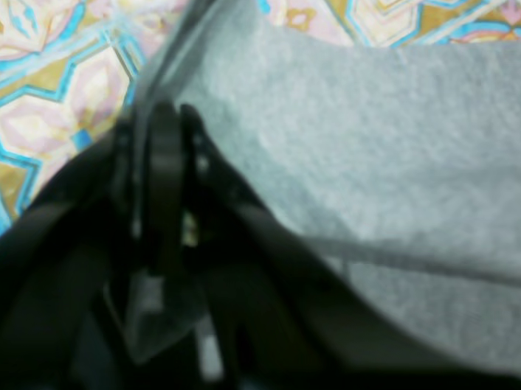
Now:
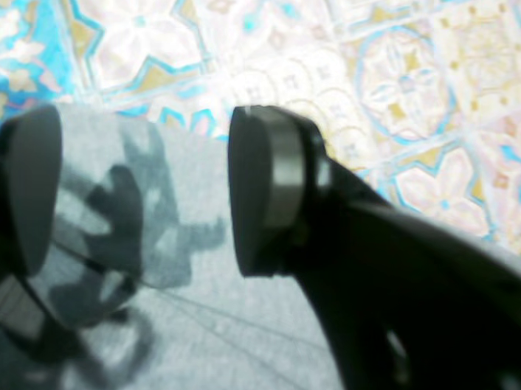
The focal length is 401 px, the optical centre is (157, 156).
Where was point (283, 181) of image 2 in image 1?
moved
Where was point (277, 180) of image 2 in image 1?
moved
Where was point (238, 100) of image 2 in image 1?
hidden
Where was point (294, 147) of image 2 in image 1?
moved
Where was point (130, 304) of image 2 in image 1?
out of view
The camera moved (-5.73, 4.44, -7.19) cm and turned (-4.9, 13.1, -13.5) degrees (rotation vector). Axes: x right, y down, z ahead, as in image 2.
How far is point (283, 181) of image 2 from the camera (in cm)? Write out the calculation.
In image 1: it moved, so can't triangulate
Depth by eye ≈ 8.0 cm
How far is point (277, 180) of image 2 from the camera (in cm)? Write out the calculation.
In image 1: it moved, so can't triangulate
Depth by eye ≈ 8.0 cm
